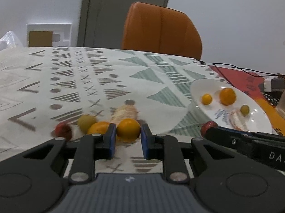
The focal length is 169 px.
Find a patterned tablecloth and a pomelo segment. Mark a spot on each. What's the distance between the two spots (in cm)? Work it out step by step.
Patterned tablecloth: pixel (17, 84), depth: about 26.8 cm
Pomelo segment: pixel (125, 112), depth: about 25.0 cm
Offset in the image plane: about 21.0 cm
Depth offset = 26.8 - 25.0 = 1.8 cm
Total distance = sqrt(offset in the image plane^2 + depth offset^2) = sqrt(21.0^2 + 1.8^2) = 21.1 cm
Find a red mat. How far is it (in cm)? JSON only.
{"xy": [237, 75], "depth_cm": 61.1}
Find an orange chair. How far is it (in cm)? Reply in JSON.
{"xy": [162, 29], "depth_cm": 81.6}
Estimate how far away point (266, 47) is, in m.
0.697
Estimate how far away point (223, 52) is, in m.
1.026
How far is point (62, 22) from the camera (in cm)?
145.0
